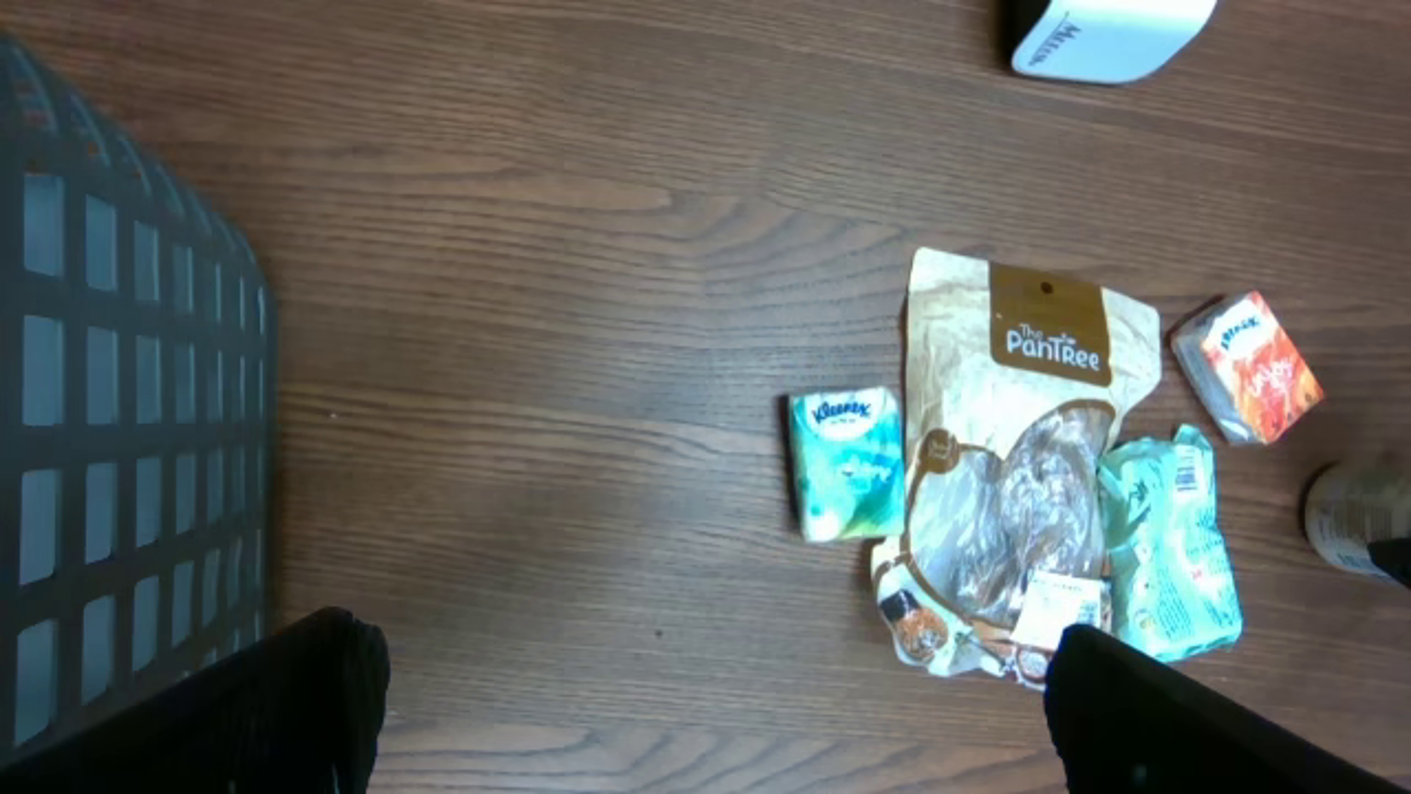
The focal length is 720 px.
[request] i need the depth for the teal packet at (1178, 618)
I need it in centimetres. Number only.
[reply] 38.6
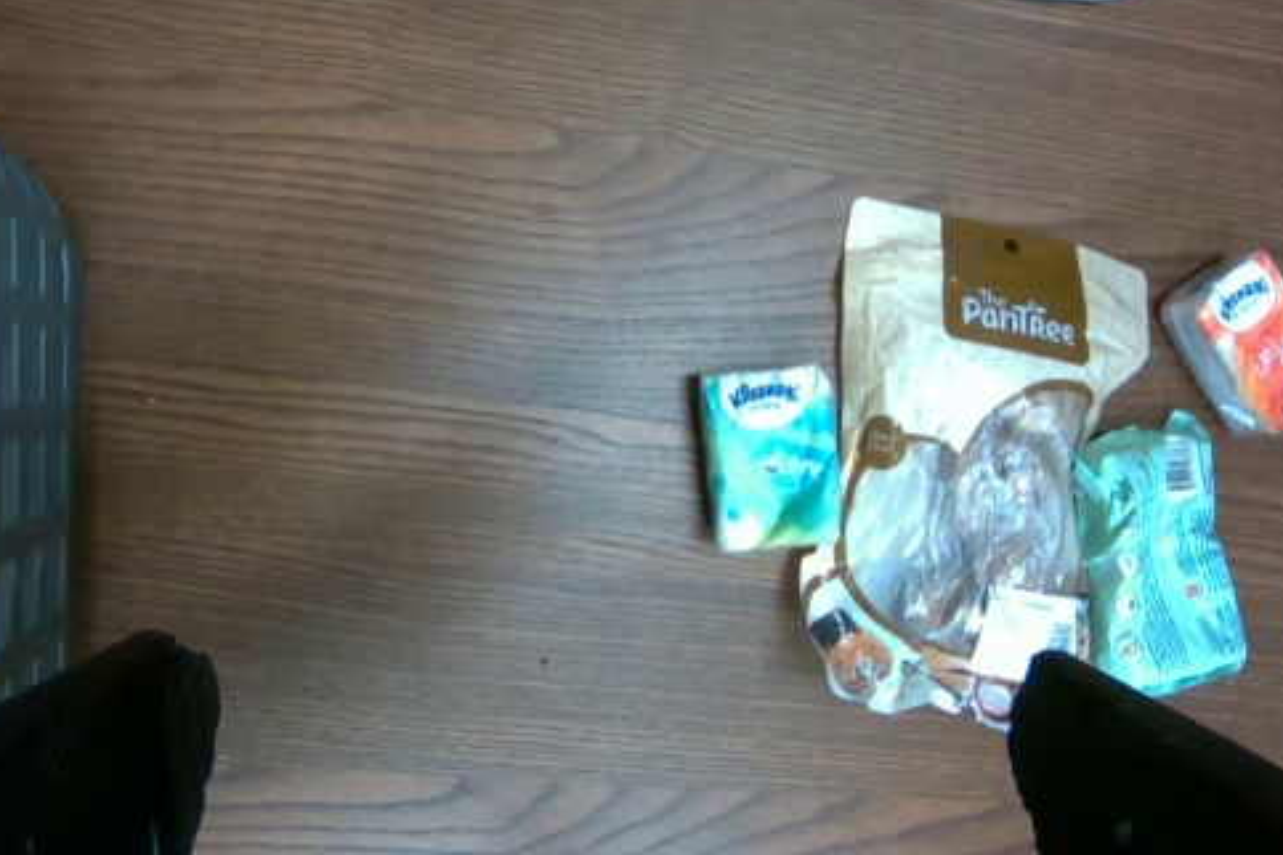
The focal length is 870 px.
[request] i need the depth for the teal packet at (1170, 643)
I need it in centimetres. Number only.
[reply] 38.6
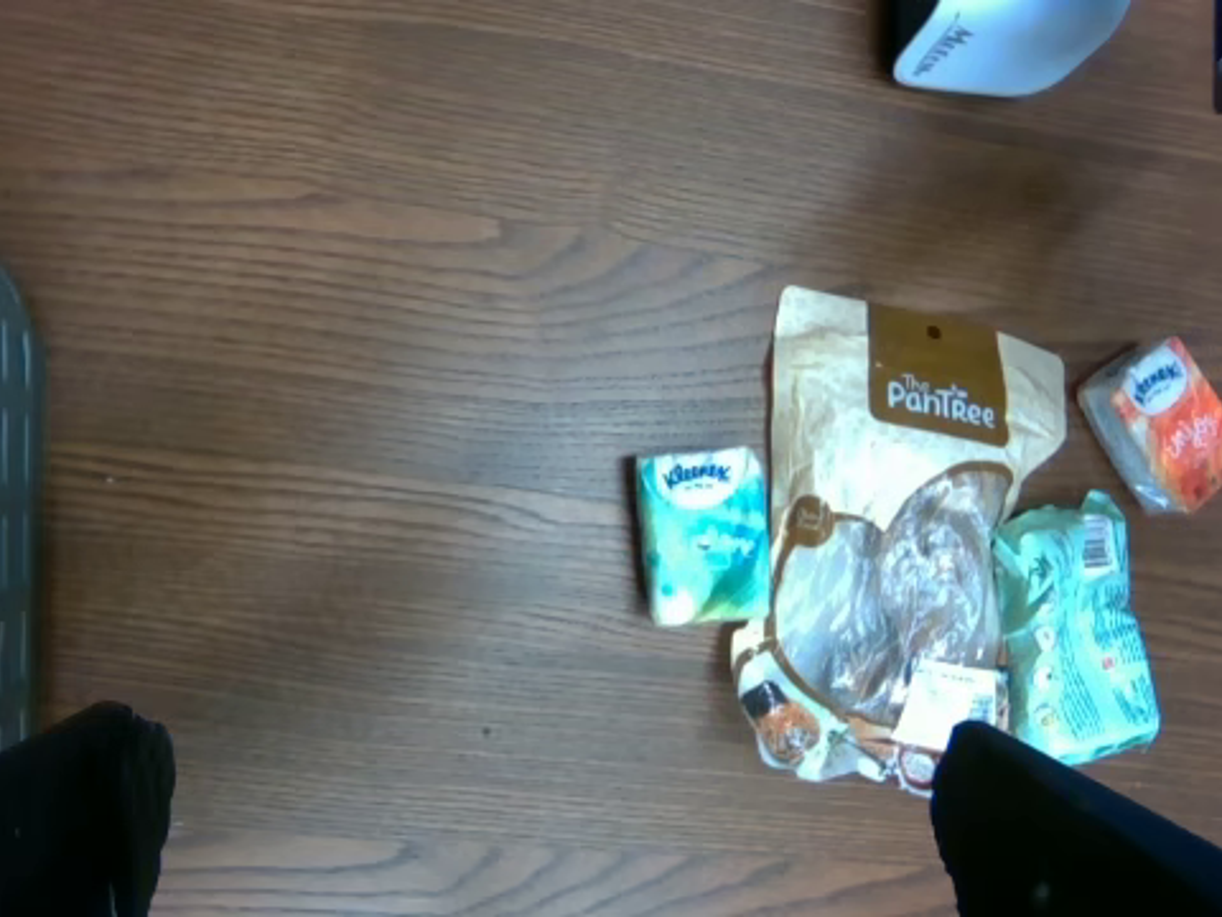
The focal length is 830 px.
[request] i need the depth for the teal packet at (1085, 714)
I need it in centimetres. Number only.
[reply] 38.6
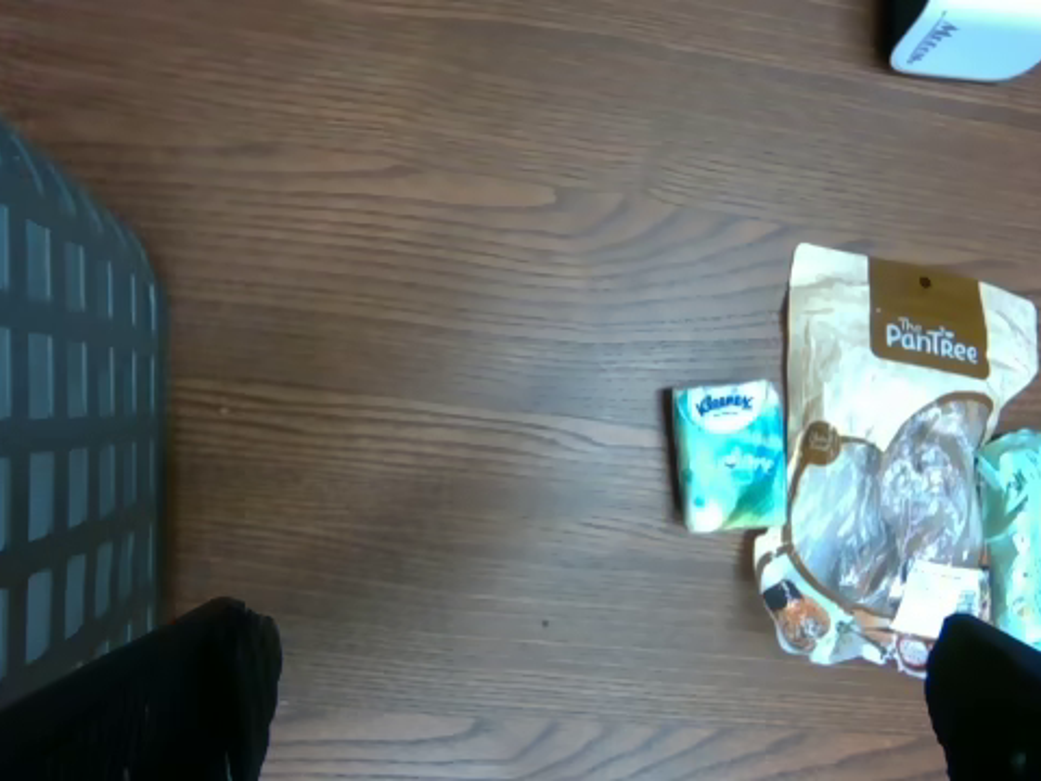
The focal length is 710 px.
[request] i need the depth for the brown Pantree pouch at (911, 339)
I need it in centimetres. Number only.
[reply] 38.1
